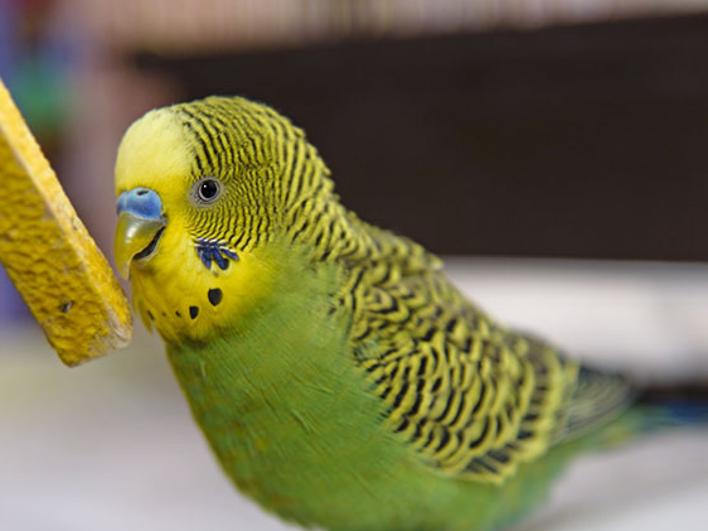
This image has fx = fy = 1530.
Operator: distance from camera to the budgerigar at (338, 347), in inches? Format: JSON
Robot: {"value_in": 9.0}
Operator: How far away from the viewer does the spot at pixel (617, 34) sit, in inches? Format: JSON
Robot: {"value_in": 12.1}
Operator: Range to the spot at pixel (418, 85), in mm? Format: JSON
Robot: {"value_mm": 331}
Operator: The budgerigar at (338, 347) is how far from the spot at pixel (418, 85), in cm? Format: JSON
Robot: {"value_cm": 11.9}
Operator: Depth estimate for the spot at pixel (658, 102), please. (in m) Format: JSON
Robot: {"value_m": 0.312}
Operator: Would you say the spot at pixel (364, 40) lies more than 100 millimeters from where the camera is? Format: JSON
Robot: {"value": true}
